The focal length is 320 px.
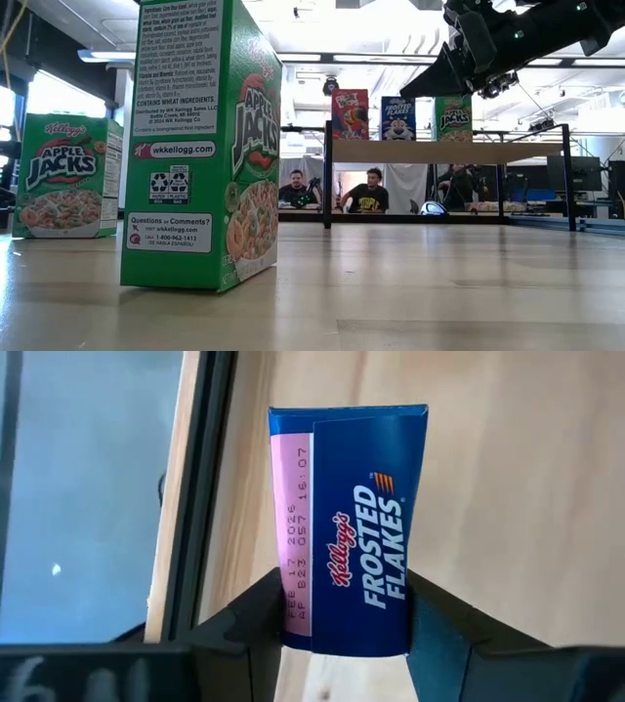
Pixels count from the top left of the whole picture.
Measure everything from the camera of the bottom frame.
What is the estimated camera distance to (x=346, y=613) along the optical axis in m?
0.086

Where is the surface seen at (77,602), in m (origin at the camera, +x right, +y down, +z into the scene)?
(-0.566, 0.176, 0.743)

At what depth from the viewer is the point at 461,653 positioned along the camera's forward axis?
0.065m

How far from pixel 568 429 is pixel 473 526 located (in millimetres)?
87

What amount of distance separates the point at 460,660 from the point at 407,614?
0.024 meters

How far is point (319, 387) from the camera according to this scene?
0.231m

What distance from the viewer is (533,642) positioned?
60mm

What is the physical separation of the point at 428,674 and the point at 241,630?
4.9 centimetres

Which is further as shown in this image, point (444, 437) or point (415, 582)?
point (444, 437)

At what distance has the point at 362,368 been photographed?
0.741 ft

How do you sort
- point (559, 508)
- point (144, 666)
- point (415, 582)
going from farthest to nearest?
point (559, 508)
point (415, 582)
point (144, 666)

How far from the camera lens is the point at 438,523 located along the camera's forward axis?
225 millimetres

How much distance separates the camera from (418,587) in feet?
0.292

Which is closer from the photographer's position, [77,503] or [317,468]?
[317,468]

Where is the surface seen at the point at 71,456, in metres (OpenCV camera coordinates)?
(-0.562, -0.170, 0.723)

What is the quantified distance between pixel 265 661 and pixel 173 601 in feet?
0.637

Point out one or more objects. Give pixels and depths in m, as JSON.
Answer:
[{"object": "blue box", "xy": [347, 568], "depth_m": 0.085}]

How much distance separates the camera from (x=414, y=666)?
87 millimetres
